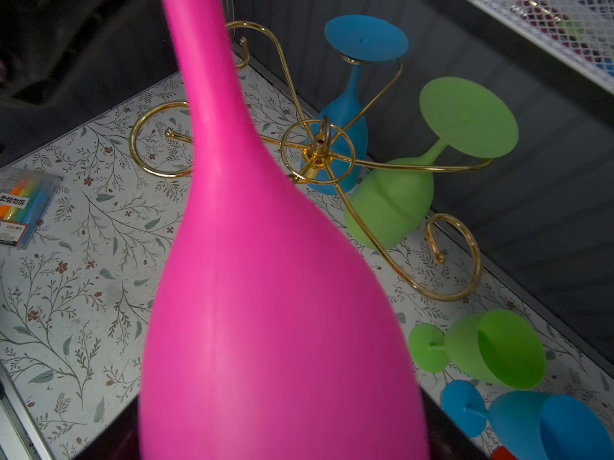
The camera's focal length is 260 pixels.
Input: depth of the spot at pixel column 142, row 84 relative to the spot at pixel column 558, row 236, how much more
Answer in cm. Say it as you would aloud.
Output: fourteen centimetres
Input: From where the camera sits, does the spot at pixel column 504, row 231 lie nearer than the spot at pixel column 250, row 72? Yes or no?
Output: yes
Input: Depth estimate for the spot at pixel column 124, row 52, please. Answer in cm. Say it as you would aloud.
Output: fifty-four centimetres
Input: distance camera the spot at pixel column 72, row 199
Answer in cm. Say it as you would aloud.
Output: forty-six centimetres
